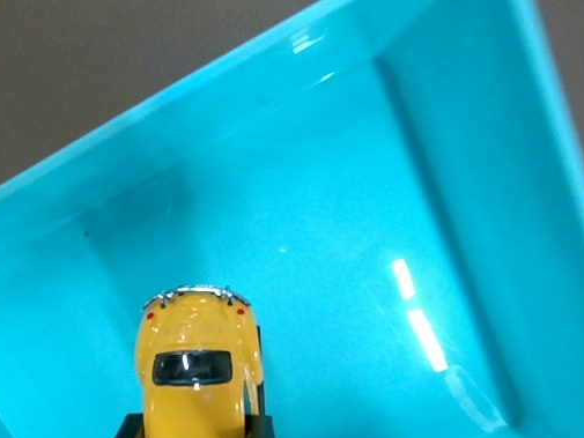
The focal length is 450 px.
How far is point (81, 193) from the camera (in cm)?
21.9
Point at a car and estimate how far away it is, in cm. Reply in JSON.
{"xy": [198, 349], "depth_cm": 14.9}
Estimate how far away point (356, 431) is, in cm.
26.6
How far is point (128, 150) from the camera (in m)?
0.188
